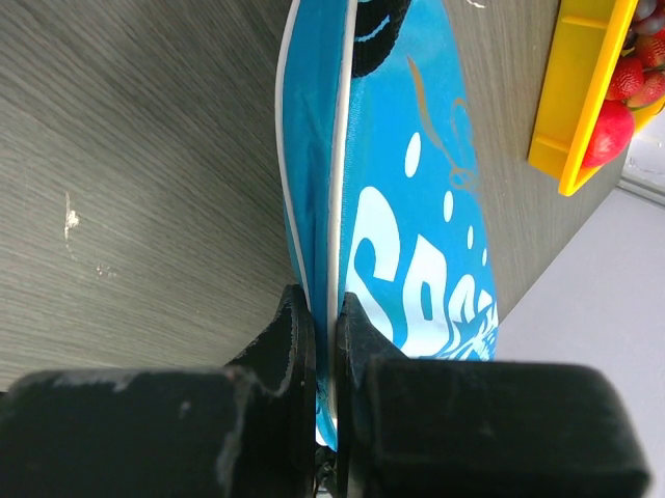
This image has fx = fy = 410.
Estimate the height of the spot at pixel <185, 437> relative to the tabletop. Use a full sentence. The spot at pixel <185, 437> is 17.6 cm above the tabletop.
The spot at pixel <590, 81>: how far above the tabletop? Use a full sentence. Measured up from the tabletop, the spot at pixel <590, 81> is at 5.2 cm.
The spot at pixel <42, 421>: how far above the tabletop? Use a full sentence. Relative to the tabletop, the height of the spot at pixel <42, 421> is 16.8 cm.
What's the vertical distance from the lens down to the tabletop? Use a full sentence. The lens's height over the tabletop is 19.4 cm.
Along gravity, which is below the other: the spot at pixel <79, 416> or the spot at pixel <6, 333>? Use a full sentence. The one that's lower is the spot at pixel <6, 333>.
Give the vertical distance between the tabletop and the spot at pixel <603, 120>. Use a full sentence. Measured up from the tabletop, the spot at pixel <603, 120> is at 5.8 cm.
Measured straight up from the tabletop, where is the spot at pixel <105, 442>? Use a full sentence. Measured up from the tabletop, the spot at pixel <105, 442> is at 17.2 cm.
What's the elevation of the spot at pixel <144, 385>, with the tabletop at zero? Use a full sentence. Measured up from the tabletop, the spot at pixel <144, 385> is at 17.1 cm.
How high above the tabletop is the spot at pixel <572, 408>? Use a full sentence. The spot at pixel <572, 408> is 19.4 cm above the tabletop.
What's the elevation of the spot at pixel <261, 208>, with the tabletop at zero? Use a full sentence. Measured up from the tabletop, the spot at pixel <261, 208> is at 0.0 cm.
